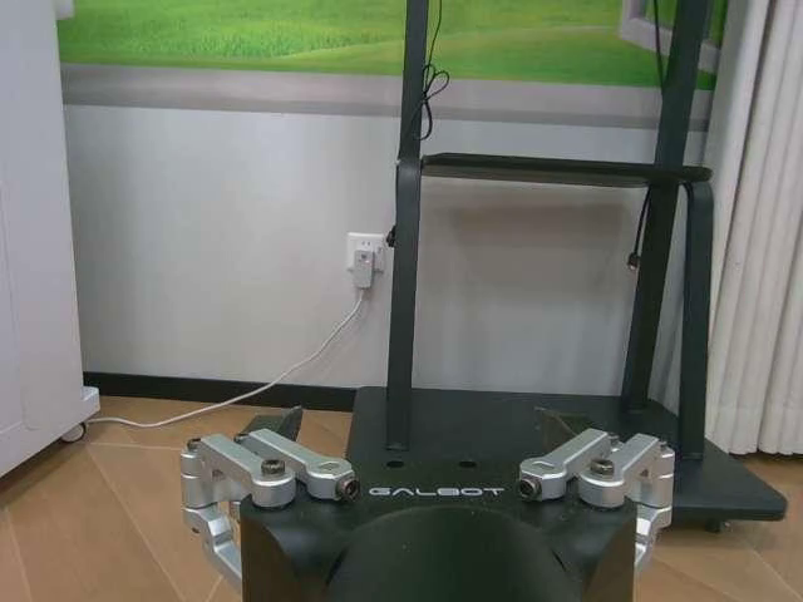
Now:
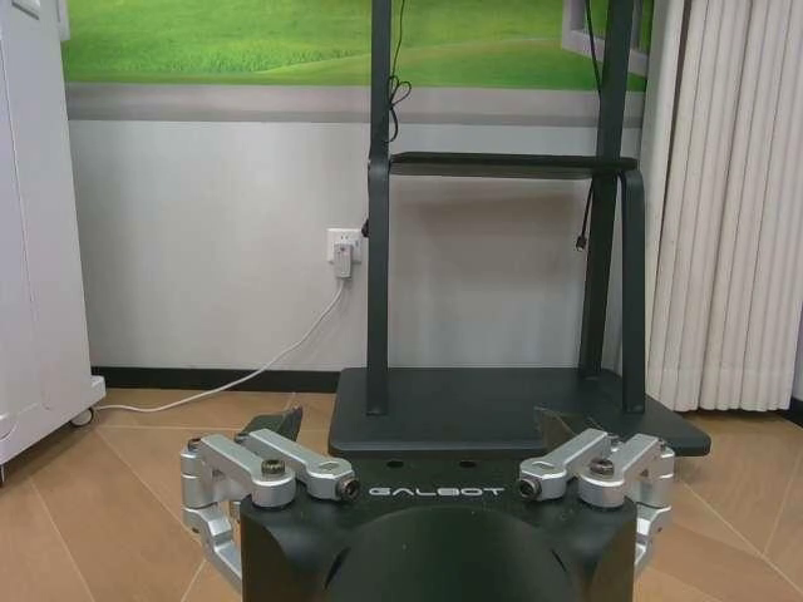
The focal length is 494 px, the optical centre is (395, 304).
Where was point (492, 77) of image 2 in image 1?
[539, 69]
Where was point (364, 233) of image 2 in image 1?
[389, 241]
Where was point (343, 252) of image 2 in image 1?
[364, 260]
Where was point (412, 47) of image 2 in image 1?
[450, 33]
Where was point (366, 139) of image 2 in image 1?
[396, 136]
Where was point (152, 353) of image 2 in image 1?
[154, 360]
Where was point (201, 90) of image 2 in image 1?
[214, 76]
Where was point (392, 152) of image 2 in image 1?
[425, 152]
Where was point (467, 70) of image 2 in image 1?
[511, 61]
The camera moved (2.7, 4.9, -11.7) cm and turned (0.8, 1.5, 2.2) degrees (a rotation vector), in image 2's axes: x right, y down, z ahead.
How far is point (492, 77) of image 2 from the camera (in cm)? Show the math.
Same point in image 1: (539, 69)
Lens distortion: small
With the camera's turn undone = (539, 69) rotated by (-0.8, -1.5, -2.2) degrees = (515, 74)
Disparity in x = 515 - 492 = 23 px
Pixels from centre = 515 - 395 = 120 px
Depth = (focal length * move right - pixels from centre * move ahead) / disparity = (494 * 2.7 - 120 * (-11.7)) / 23 = (1333.8 - (-1404)) / 23 = 2737.8 / 23 = 119.0 cm
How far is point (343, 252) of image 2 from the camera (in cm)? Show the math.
Same point in image 1: (364, 260)
Lens distortion: small
With the camera's turn undone = (364, 260) rotated by (-0.8, -1.5, -2.2) degrees = (350, 268)
Disparity in y = 268 - 252 = 16 px
Pixels from centre = 268 - 304 = -36 px
Depth = (focal length * move down - pixels from centre * move ahead) / disparity = (494 * 4.9 - (-36) * (-11.7)) / 16 = (2420.6 - 421.2) / 16 = 1999.4 / 16 = 125.0 cm
